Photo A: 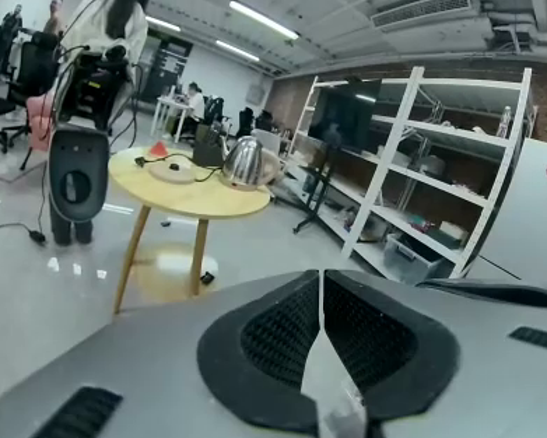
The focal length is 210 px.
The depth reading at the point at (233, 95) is 5.30 meters.
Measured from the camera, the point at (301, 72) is 4.55 meters away.
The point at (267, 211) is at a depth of 2.56 meters.
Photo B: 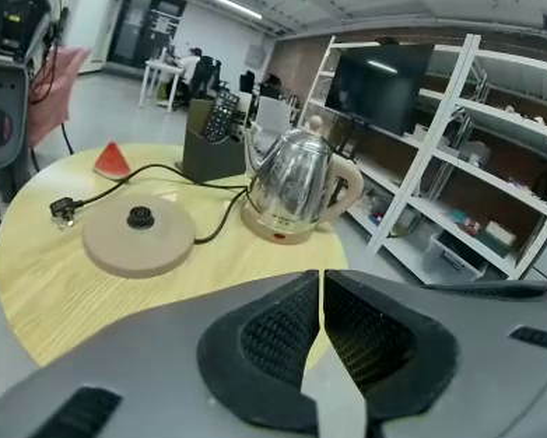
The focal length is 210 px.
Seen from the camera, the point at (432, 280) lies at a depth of 1.25 meters.
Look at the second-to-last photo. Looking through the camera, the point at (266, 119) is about 3.22 meters away.
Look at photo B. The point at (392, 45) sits 1.14 meters from the camera.
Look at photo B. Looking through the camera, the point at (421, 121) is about 1.75 meters away.
